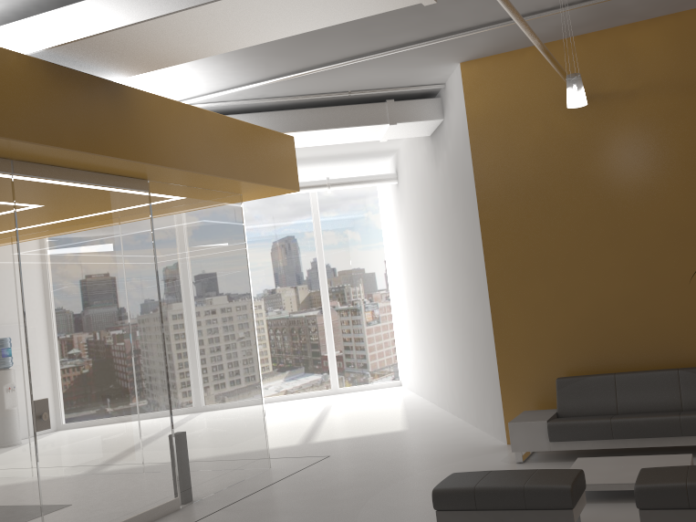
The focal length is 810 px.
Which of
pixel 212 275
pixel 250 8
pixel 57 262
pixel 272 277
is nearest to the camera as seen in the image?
pixel 250 8

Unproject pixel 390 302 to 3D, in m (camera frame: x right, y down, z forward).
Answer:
(0.93, 0.89, 17.41)

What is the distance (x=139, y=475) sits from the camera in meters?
7.59

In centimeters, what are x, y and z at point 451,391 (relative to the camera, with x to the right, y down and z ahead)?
(155, 197, 1213)

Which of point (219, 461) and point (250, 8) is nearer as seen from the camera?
point (250, 8)

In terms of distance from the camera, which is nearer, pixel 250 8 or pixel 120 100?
pixel 250 8

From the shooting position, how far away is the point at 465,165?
9781 mm

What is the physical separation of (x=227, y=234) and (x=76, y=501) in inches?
140

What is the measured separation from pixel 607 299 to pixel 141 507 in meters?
5.25

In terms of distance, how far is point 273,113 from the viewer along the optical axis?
10473 millimetres

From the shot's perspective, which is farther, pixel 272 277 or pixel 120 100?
pixel 272 277

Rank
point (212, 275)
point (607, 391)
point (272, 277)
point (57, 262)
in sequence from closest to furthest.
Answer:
point (57, 262) < point (607, 391) < point (212, 275) < point (272, 277)

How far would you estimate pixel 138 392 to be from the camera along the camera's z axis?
772 centimetres

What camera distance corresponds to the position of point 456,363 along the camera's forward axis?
11.5 m

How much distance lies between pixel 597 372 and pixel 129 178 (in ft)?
17.6

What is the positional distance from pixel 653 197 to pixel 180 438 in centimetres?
557

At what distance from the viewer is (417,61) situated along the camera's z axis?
30.5 ft

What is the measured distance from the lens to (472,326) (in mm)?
10352

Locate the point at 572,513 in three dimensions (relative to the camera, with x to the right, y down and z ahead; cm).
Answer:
(151, 169, 539)

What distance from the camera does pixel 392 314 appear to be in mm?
17388

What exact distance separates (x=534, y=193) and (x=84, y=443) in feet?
17.7

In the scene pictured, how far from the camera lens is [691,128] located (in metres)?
8.45

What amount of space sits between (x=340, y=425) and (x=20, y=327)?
22.0 feet
